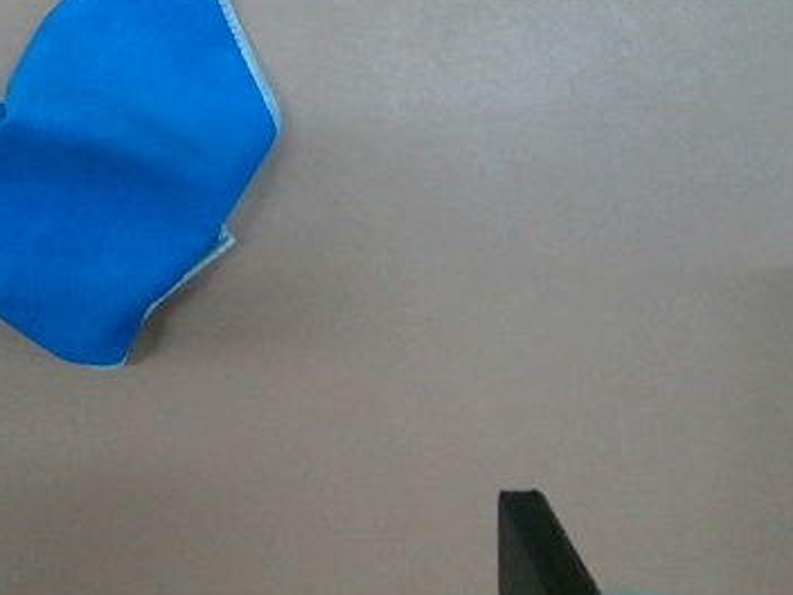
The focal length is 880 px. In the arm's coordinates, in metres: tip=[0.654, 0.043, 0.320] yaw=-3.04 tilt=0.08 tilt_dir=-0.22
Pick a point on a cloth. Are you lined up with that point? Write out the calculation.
Cloth: at (84, 188)
Spot straight below the gripper: (322, 242)
Gap right in the image ≈ -0.125 m
Gap up in the image ≈ 0.034 m
Image right, in the arm's axes = (cos(yaw), sin(yaw)) = (cos(-3.04), sin(-3.04)) = (-0.995, -0.101)
Image up, in the arm's axes = (-sin(yaw), cos(yaw)) = (0.101, -0.995)
Move = gap right * image right + gap up * image up = -0.125 * (-0.995, -0.101) + 0.034 * (0.101, -0.995) = (0.128, -0.021) m
Goal = tip + move = (0.654, 0.043) + (0.128, -0.021) = (0.782, 0.022) m
Length of the move = sqrt(0.128^2 + (-0.021)^2) = 0.130 m
Lined up (within 0.02 m)? 0.130 >= 0.02, so no
